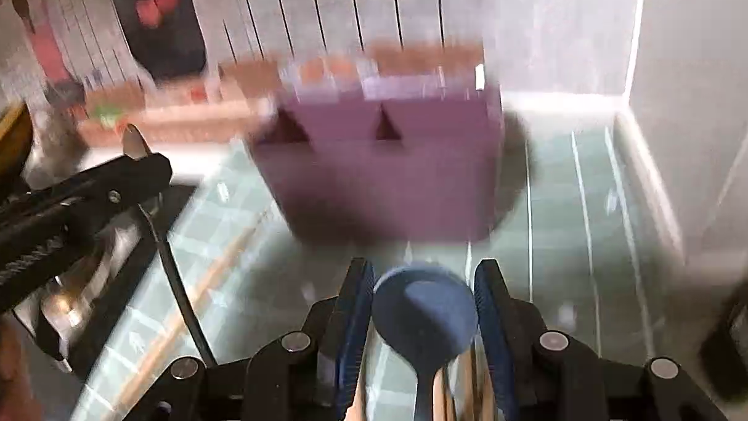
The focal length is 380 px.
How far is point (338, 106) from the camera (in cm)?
31.7
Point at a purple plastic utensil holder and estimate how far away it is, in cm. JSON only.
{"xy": [351, 168], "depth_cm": 25.8}
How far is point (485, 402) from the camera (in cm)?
20.6
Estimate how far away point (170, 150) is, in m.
0.48
